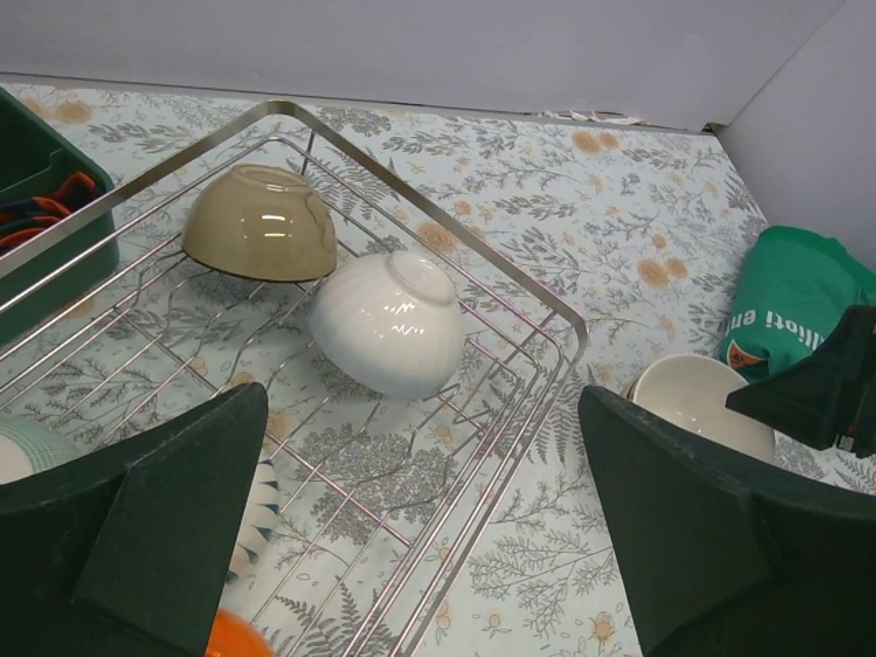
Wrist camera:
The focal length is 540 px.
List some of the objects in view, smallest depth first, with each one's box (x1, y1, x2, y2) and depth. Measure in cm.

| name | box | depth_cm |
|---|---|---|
| white bowl | [309, 250, 464, 400] | 34.8 |
| beige bowl | [182, 164, 337, 282] | 35.4 |
| green plastic bin | [0, 89, 119, 345] | 40.4 |
| metal dish rack | [0, 101, 586, 657] | 40.5 |
| white bowl | [627, 355, 775, 463] | 46.4 |
| green cloth bag | [717, 227, 876, 382] | 57.5 |

